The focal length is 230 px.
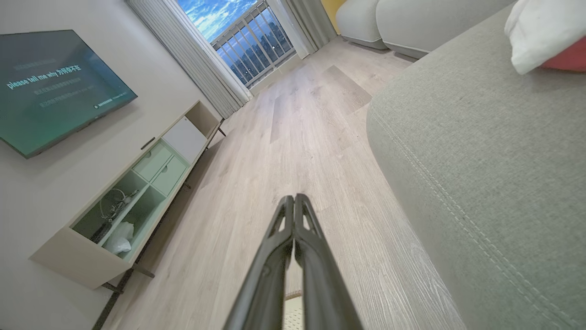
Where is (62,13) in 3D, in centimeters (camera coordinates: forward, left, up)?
(195.7, 211.2, 139.8)

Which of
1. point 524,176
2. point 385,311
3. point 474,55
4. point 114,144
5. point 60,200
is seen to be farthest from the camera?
point 114,144

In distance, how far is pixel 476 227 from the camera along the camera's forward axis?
182 millimetres

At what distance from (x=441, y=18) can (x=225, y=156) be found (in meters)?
1.810

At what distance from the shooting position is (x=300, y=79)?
2.638 meters

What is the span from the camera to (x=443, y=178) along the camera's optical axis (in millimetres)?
225

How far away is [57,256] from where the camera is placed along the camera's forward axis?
103.5cm

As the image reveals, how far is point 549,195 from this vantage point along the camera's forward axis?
15.4 cm

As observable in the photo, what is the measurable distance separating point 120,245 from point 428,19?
5.746 feet

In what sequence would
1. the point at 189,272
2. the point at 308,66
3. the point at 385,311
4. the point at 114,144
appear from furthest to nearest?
the point at 308,66 → the point at 114,144 → the point at 189,272 → the point at 385,311

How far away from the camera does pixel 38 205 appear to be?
117.3 centimetres

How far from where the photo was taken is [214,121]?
2.623 meters

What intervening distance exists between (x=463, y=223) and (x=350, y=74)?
1704 mm

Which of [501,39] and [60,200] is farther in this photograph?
[60,200]

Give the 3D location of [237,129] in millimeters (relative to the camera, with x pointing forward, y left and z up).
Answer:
(2654, 643, 423)

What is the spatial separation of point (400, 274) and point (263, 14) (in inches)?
147.29

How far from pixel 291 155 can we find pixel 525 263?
119.5cm

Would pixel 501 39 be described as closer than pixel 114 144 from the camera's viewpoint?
Yes

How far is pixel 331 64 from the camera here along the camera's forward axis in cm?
226.8

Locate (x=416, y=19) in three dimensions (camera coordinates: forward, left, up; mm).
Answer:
(911, -506, 598)

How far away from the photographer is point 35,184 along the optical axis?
47.35 inches

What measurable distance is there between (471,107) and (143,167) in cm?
171.6
